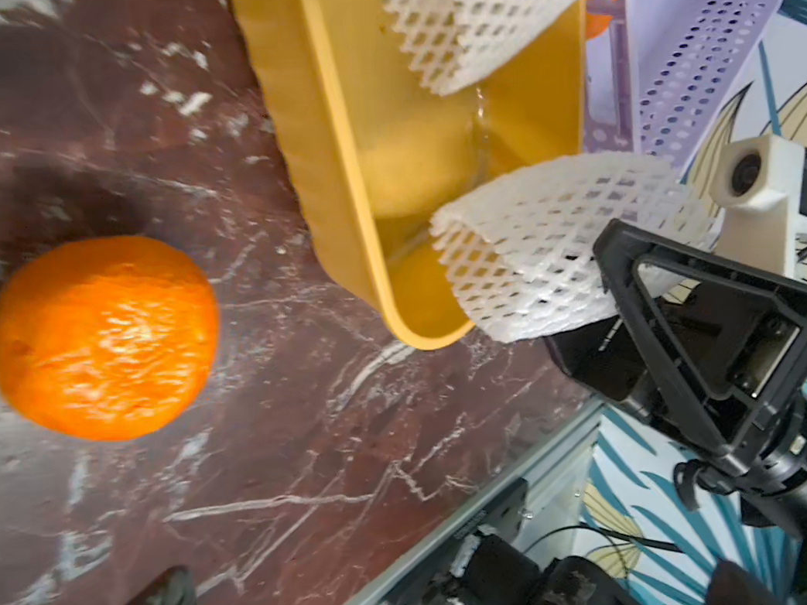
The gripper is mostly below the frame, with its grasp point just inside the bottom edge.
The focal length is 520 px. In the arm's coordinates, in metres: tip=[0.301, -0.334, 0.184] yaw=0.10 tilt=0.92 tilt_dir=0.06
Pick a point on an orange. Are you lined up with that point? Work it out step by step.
Orange: pixel (103, 335)
Spot straight below the gripper: (137, 344)
Offset right in the image ≈ -0.007 m
Offset up in the image ≈ 0.006 m
Image right, in the arm's axes = (cos(yaw), sin(yaw)) = (cos(0.10), sin(0.10)) = (0.995, 0.100)
Image up, in the arm's axes = (-sin(yaw), cos(yaw)) = (-0.100, 0.995)
Move = offset right × image right + offset up × image up = -0.007 × (0.995, 0.100) + 0.006 × (-0.100, 0.995) = (-0.008, 0.005) m
New position = tip + move = (0.301, -0.334) + (-0.008, 0.005) = (0.293, -0.329) m
Distance to move = √((-0.008)² + 0.005²) = 0.009 m
Lined up (within 0.02 m)? 0.009 < 0.02, so yes
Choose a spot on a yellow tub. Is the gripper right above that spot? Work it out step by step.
Yellow tub: pixel (381, 154)
Spot straight below the gripper: (137, 344)
Offset right in the image ≈ 0.144 m
Offset up in the image ≈ 0.020 m
Image right, in the arm's axes = (cos(yaw), sin(yaw)) = (cos(0.10), sin(0.10)) = (0.995, 0.100)
Image up, in the arm's axes = (-sin(yaw), cos(yaw)) = (-0.100, 0.995)
Move = offset right × image right + offset up × image up = 0.144 × (0.995, 0.100) + 0.020 × (-0.100, 0.995) = (0.141, 0.034) m
New position = tip + move = (0.301, -0.334) + (0.141, 0.034) = (0.442, -0.300) m
Distance to move = √(0.141² + 0.034²) = 0.145 m
Lined up (within 0.02 m)? 0.145 ≥ 0.02, so no
